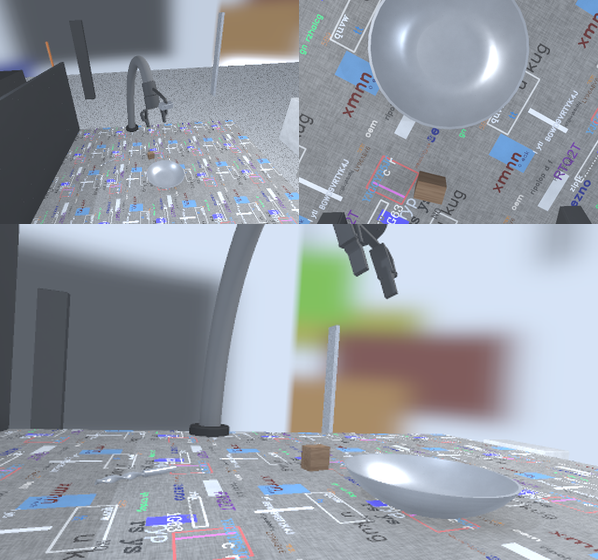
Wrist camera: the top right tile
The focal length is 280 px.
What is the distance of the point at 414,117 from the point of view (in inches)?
13.27

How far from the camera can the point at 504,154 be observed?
388 mm

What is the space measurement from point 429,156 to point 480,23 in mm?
186

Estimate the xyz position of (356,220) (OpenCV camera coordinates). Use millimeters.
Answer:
(-126, 149, 391)

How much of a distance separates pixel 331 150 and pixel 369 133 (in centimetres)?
5.5

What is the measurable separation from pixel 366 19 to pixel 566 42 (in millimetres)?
258

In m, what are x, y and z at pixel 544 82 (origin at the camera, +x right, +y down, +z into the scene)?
(0.128, -0.039, 0.376)

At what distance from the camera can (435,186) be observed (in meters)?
0.353

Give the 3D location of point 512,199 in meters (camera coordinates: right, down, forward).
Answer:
(0.091, 0.124, 0.399)

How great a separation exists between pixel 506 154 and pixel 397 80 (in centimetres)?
17.7

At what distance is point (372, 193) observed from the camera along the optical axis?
0.387 metres

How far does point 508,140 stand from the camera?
38.6cm

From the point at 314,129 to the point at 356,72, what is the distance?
0.092 metres

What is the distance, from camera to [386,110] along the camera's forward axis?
0.371 metres

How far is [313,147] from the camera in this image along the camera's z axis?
0.373 metres

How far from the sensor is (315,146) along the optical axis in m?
0.373

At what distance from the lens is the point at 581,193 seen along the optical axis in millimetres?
403
